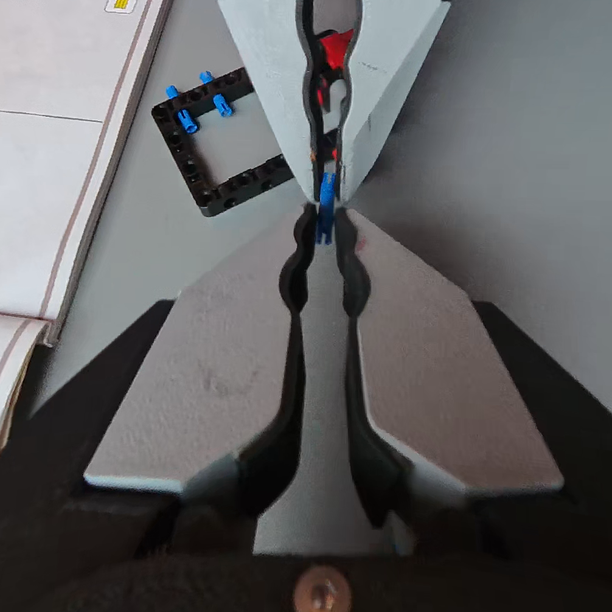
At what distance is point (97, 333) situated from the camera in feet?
0.588

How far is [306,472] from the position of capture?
16.1 centimetres

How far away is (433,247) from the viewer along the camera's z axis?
181 millimetres

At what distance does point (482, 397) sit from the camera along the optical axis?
7.7 centimetres

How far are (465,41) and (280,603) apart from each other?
23.3 cm

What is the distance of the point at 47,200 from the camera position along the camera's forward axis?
0.627 ft

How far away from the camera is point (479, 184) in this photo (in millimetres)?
189

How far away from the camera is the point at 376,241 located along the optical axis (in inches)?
4.39

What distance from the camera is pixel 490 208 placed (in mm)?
185

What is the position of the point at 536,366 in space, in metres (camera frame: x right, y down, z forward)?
(0.039, 0.009, 0.081)

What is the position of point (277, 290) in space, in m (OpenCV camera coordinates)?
(-0.005, -0.004, 0.099)

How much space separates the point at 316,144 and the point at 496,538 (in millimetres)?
111

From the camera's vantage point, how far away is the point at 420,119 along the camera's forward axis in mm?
199

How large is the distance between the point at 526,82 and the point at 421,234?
0.091 meters

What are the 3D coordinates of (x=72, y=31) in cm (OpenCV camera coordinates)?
(-10.6, -12.7, 21.8)
